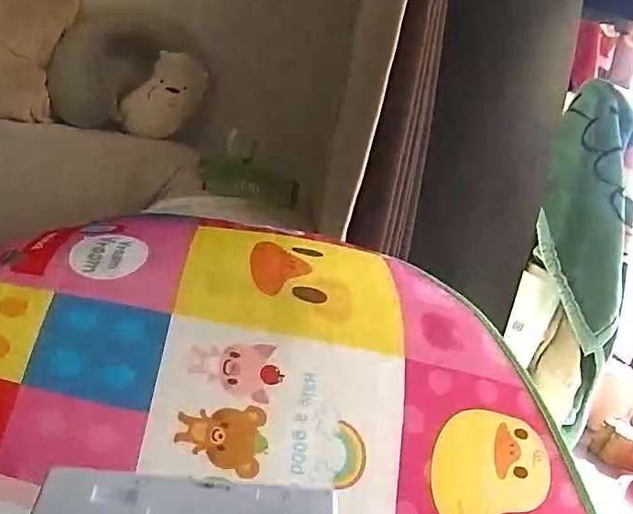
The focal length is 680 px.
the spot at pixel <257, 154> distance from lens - 1.40 m.
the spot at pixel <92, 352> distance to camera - 0.50 m.
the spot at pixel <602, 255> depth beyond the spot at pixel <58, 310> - 0.89 m.
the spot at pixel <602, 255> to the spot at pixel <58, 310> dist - 1.22 m.
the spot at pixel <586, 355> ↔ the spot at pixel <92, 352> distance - 1.27 m.
